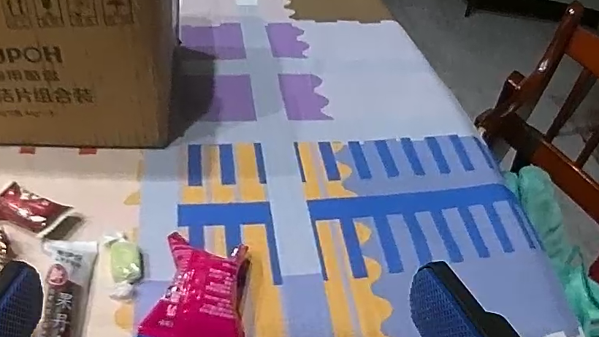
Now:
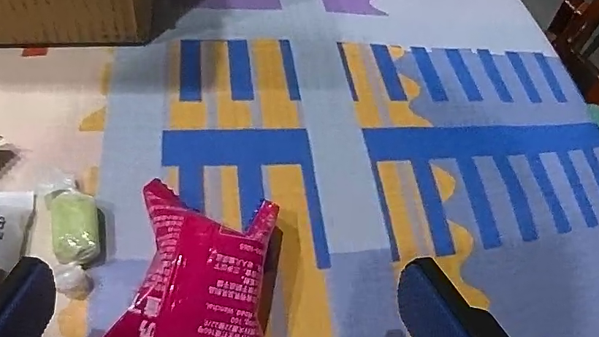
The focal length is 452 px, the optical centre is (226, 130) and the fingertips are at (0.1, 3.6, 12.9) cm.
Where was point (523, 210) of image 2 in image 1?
[423, 248]
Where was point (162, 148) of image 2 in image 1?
[178, 215]
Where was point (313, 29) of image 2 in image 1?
[277, 134]
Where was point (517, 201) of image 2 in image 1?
[418, 242]
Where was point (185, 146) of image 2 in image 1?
[192, 214]
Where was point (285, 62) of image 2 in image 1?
[257, 158]
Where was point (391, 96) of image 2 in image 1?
[329, 177]
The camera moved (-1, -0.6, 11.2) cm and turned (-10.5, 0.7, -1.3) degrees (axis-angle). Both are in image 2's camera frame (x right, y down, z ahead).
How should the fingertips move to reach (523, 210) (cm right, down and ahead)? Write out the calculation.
Same point in image 1: (423, 248)
Lens distortion: too large to triangulate
Depth: about 17.3 cm
Right of the camera: about 13.7 cm
Down from the camera: about 3.7 cm
From the fingertips = (right, down, depth) - fingertips = (13.7, 3.7, 17.3) - (0.1, 3.6, 12.9) = (13.6, 0.1, 4.4) cm
Between the fingers? no
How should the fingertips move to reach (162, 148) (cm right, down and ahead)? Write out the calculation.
Same point in image 1: (178, 215)
Lens distortion: too large to triangulate
Depth: about 18.5 cm
Right of the camera = (x - centre x) * depth / focal length = (162 - 226) * 18.5 / 452 = -2.6 cm
Down from the camera = (y - centre y) * depth / focal length = (148 - 130) * 18.5 / 452 = 0.7 cm
From the fingertips = (right, down, depth) - fingertips = (-2.6, 0.7, 18.5) - (0.1, 3.6, 12.9) = (-2.7, -2.9, 5.6) cm
Between the fingers? no
